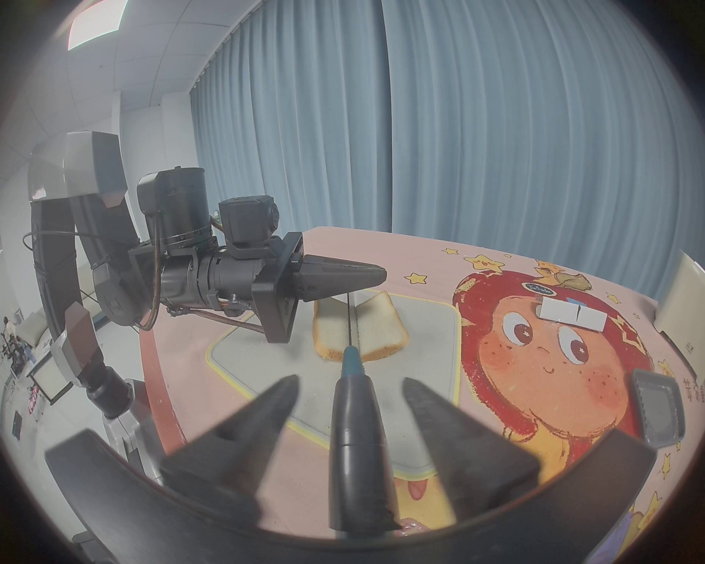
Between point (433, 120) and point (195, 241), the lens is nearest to point (195, 241).
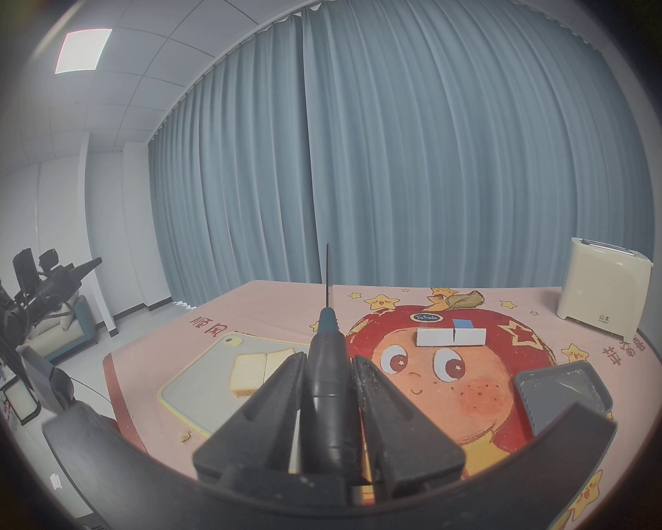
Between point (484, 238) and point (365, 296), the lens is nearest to point (365, 296).
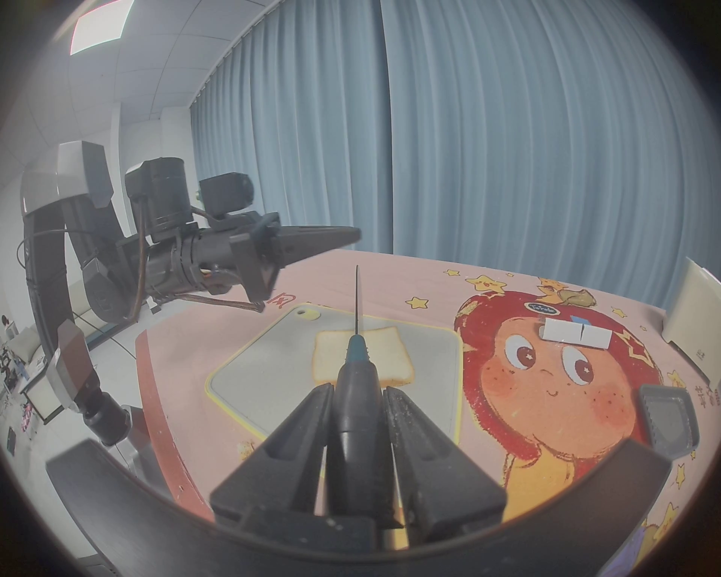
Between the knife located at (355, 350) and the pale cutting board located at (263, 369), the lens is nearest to the knife.
